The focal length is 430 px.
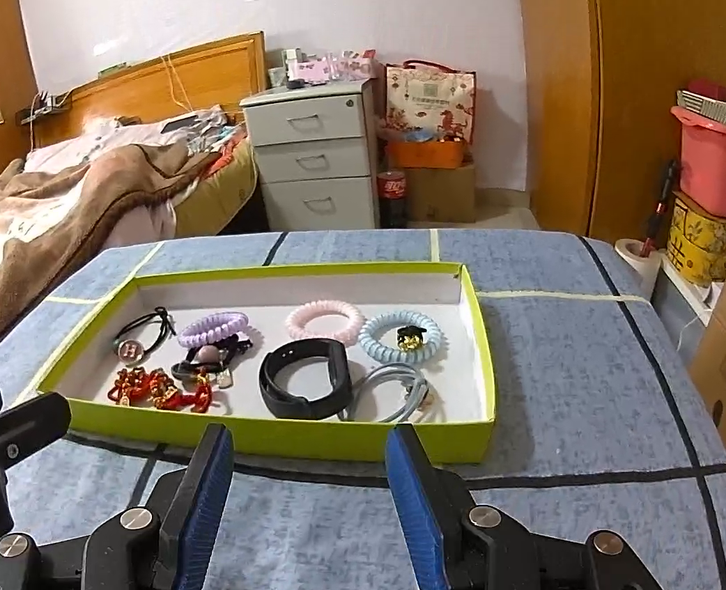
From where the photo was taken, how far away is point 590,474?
0.182 metres

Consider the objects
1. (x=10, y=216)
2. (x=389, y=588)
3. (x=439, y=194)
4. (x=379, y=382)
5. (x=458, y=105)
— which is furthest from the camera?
(x=439, y=194)

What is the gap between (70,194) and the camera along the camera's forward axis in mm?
1075

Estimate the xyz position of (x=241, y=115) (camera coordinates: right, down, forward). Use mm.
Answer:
(-466, -732, 1572)

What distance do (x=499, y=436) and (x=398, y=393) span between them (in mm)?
63

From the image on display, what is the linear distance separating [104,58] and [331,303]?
85.23 inches

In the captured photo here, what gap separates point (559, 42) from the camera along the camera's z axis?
3.153ft

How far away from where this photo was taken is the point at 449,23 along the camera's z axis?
1.418m

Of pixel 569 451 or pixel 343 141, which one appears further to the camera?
pixel 343 141

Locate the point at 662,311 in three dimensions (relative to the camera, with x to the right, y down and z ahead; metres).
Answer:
(0.756, 0.022, 0.882)

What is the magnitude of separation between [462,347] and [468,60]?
159.3 cm

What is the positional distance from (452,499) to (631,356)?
0.233 m

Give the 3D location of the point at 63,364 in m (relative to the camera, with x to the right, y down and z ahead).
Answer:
(-0.205, 0.045, 0.241)

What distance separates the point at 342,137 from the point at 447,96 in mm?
473

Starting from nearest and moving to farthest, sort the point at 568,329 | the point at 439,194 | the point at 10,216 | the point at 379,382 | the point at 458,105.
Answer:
the point at 379,382 < the point at 568,329 < the point at 10,216 < the point at 458,105 < the point at 439,194

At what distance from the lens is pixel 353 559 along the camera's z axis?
15.9 centimetres

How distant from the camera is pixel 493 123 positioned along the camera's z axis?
160.4 centimetres

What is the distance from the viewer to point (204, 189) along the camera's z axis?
1134 mm

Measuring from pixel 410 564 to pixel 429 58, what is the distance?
1729 mm

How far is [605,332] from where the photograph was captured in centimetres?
27.2

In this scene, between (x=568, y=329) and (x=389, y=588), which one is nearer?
(x=389, y=588)

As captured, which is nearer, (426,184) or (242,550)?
(242,550)

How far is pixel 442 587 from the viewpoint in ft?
0.205
